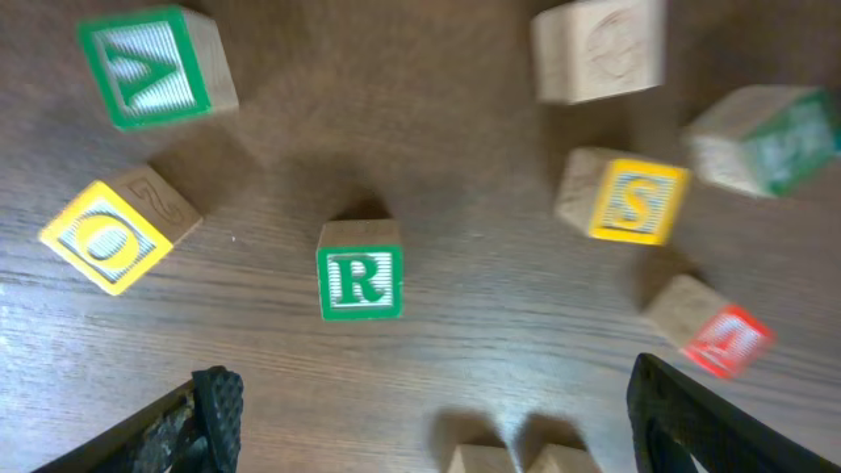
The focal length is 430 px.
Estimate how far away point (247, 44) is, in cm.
15.3
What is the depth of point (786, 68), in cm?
17.9
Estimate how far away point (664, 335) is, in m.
0.201
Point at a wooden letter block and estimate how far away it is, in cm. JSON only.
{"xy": [360, 250], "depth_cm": 15.3}
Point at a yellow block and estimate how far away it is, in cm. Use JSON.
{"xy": [100, 235], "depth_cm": 14.0}
